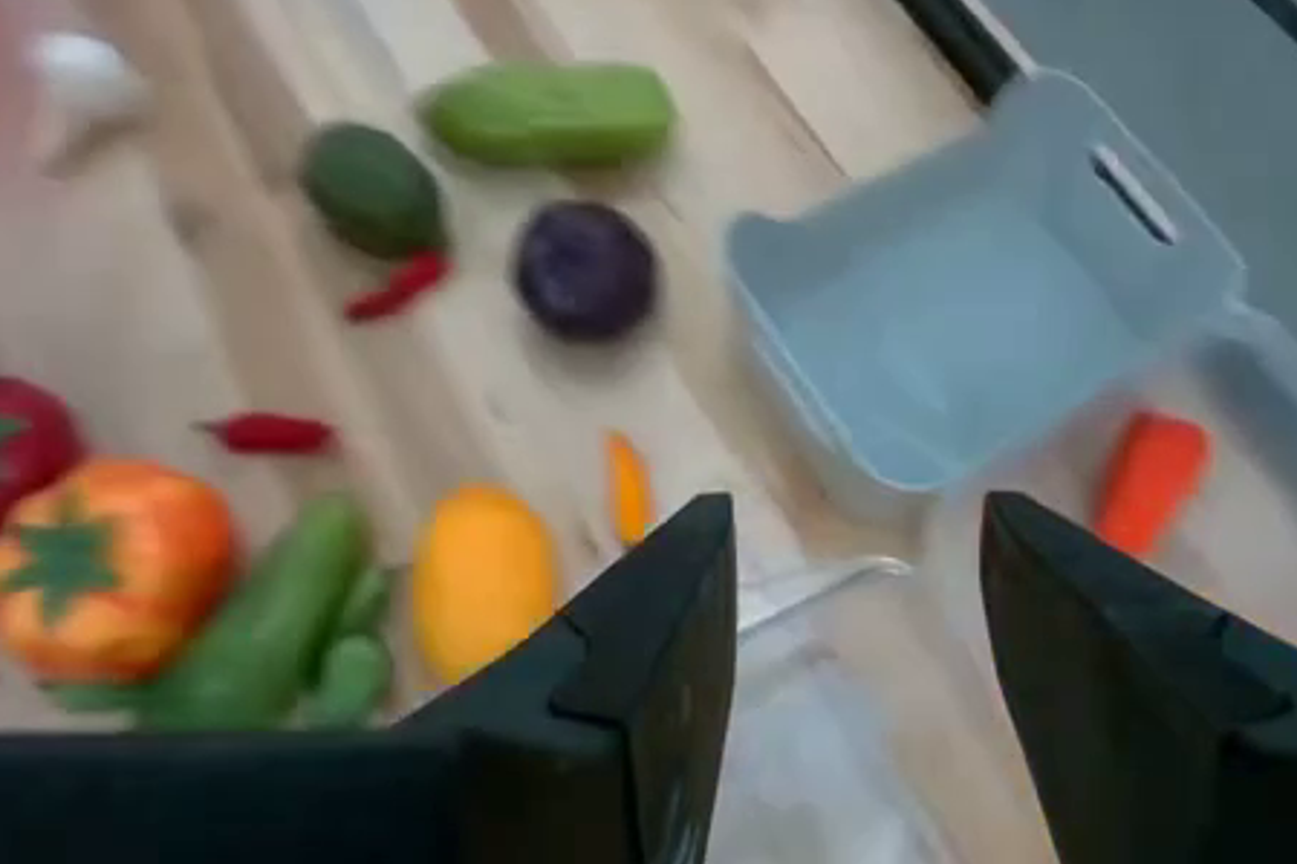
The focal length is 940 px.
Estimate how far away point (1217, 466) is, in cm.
44.3
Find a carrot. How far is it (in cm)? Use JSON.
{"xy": [1154, 472], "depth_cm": 40.2}
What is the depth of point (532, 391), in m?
0.428
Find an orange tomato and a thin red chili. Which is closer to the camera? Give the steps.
Orange tomato: pixel (108, 559), depth ~ 32.4 cm
Thin red chili: pixel (423, 273), depth ~ 43.8 cm
Comparison: 32.4 < 43.8
Closer: orange tomato
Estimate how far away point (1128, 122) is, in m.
1.624
